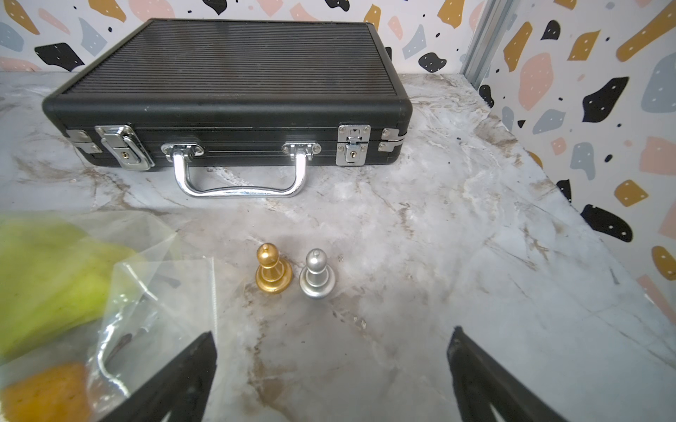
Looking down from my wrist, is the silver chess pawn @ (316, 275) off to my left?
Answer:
yes
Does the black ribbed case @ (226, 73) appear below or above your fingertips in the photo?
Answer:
above
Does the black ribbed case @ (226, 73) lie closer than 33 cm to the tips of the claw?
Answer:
yes
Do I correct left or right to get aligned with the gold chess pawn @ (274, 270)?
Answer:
left
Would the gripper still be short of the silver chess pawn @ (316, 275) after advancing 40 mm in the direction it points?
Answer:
yes
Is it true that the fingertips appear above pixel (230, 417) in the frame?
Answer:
yes
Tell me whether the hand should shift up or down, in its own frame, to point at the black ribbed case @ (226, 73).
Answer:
up
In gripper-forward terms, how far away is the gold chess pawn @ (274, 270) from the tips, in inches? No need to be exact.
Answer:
2
